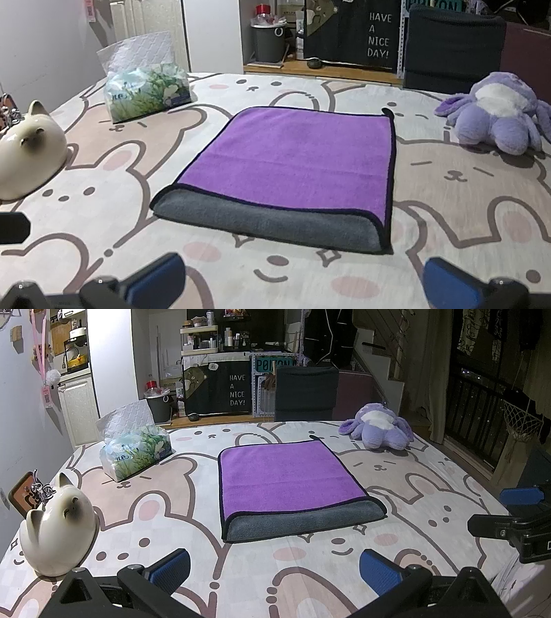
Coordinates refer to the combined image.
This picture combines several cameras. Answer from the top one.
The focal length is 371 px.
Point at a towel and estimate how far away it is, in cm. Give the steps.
Location: (291, 164)
Endpoints: (180, 173), (394, 182)
Span in pixels = √((394 - 180)² + (182 - 173)²) = 214 px
True span ≈ 30.6 cm
Distance from the camera = focal length × true span / span in pixels = 371 × 30.6 / 214 = 53.0 cm
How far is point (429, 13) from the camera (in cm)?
118.4
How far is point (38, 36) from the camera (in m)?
0.91
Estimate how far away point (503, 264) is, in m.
0.37
